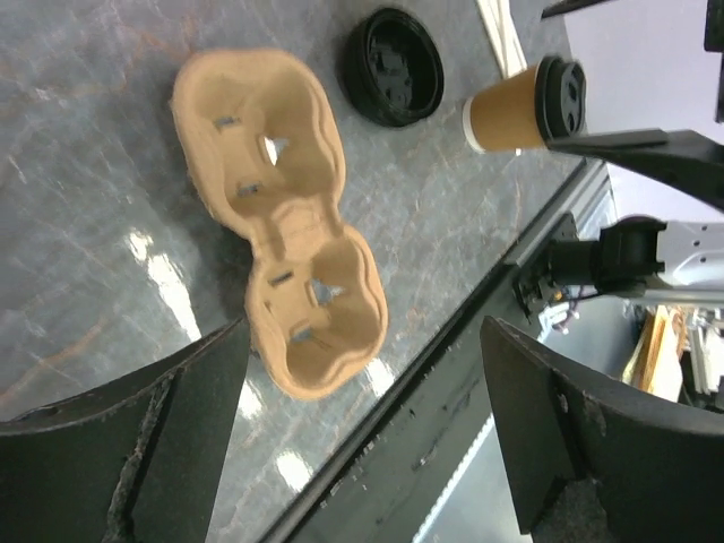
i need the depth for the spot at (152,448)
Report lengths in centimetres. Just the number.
8.3
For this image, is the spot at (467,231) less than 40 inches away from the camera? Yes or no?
yes
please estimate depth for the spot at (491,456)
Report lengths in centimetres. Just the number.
51.2
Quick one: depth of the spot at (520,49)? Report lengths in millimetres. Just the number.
550
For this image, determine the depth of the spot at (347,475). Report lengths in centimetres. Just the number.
36.0
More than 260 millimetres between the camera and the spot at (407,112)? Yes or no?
yes
